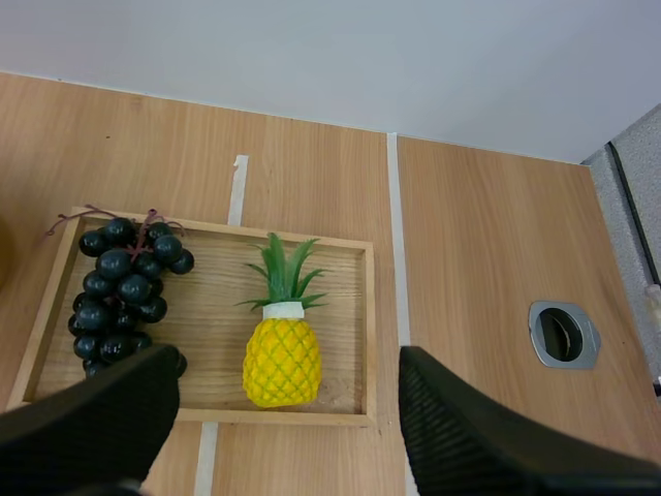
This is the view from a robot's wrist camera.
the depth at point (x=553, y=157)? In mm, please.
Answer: 504 mm
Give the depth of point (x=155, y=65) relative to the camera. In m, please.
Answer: 0.383 m
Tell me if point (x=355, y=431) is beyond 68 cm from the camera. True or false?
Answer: false
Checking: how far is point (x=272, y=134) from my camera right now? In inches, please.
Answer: 16.9 in
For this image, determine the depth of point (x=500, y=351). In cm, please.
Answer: 39.0 cm
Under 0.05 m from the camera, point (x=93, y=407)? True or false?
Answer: false
